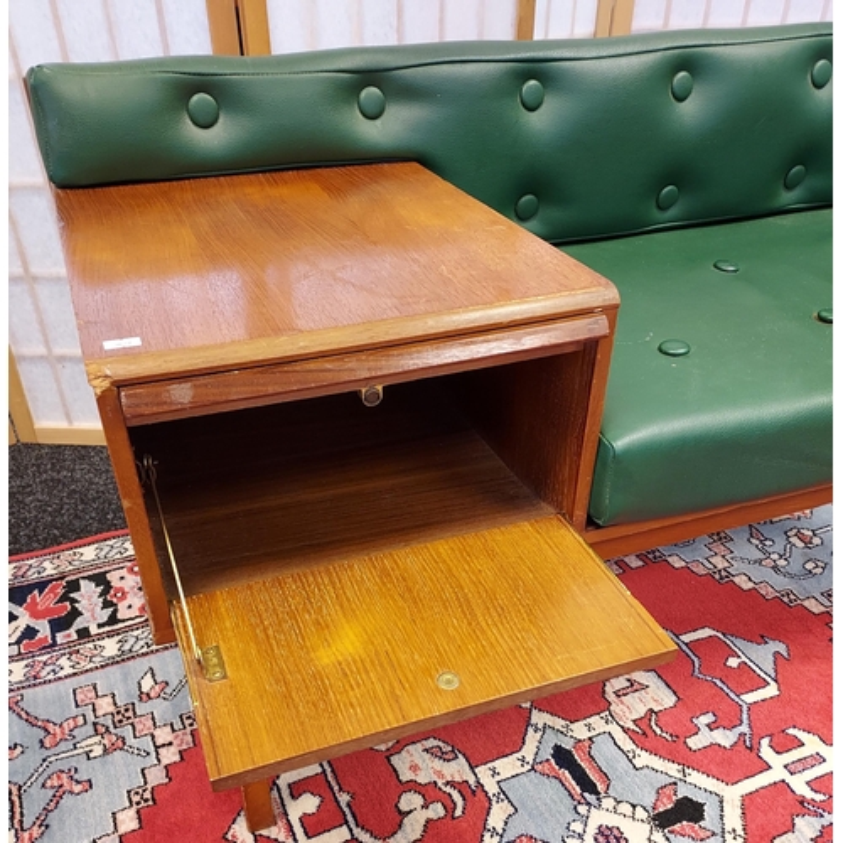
the tufted seat cushion seen at (724, 368) → the surface at (385, 166) length: 0.55 meters
the surface at (705, 466) to the surface at (661, 179) straight line: 0.63 meters
camera-to-tufted seat cushion seen at (724, 368) distance: 1.49 meters
additional distance the surface at (705, 466) beyond the surface at (395, 719): 0.26 meters
camera depth of the surface at (385, 166): 1.68 meters
depth at the surface at (661, 179): 1.87 meters
